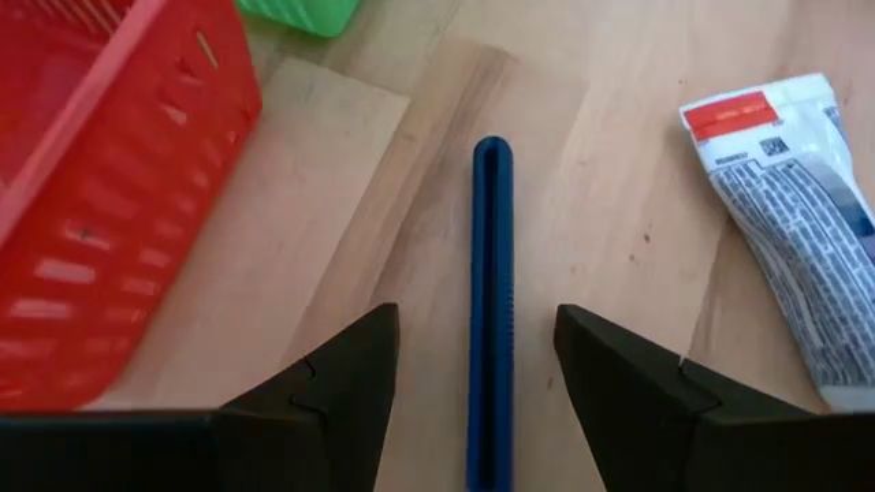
left/right shift for the green bin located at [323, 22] = 4.3 cm to the left
approach-axis distance from the gripper tips to the green bin = 4.0 cm
Up/down to aim the jaws at the green bin (camera frame) = up
